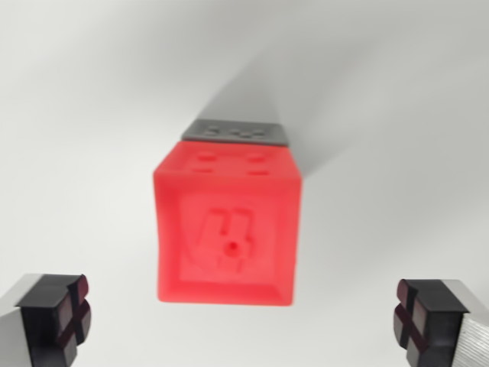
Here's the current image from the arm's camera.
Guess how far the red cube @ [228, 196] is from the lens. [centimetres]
14.4

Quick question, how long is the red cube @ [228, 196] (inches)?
2.9

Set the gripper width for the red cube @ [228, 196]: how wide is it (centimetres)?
5.2

